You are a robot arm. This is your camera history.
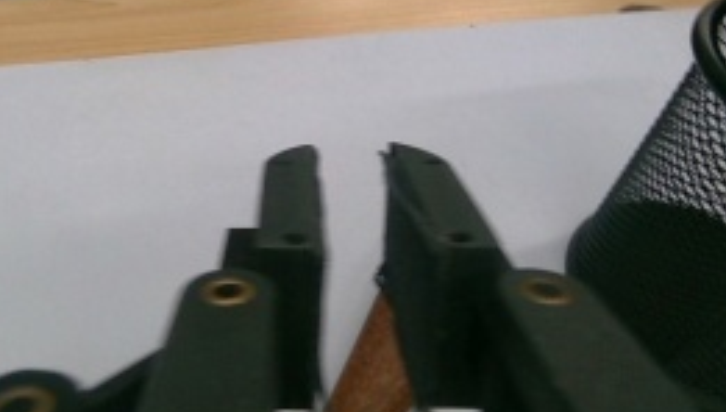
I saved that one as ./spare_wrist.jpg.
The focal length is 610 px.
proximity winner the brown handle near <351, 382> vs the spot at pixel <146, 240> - The brown handle near <351, 382>
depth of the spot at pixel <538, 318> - 7.1 cm
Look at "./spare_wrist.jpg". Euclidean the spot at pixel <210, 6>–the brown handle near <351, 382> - 25.5 cm
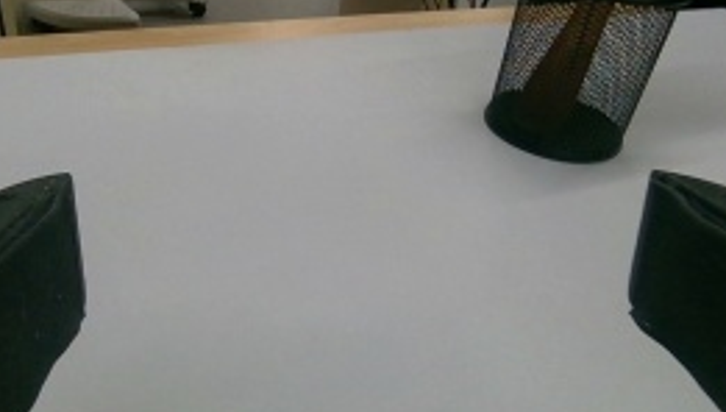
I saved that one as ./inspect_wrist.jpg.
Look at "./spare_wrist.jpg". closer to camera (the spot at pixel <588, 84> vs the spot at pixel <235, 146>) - The spot at pixel <235, 146>
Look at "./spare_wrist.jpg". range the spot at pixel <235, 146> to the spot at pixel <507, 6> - 22.7 cm
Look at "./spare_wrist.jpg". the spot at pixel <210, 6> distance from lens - 34.8 cm
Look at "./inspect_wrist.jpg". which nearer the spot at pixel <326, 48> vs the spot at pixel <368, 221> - The spot at pixel <368, 221>
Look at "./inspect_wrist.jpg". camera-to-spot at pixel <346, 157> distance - 33.6 cm
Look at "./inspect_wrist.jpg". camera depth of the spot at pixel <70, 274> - 8.5 cm
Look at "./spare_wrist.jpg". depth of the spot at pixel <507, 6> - 39.0 cm
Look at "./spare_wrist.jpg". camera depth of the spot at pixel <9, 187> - 21.6 cm
